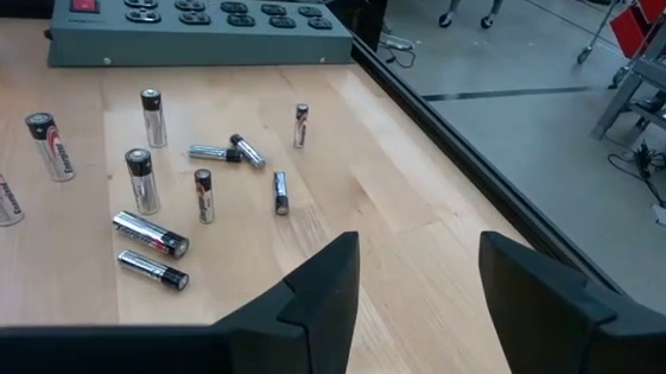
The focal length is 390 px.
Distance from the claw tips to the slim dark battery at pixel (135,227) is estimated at 21.9 cm.
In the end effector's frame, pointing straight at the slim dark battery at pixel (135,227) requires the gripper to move down.
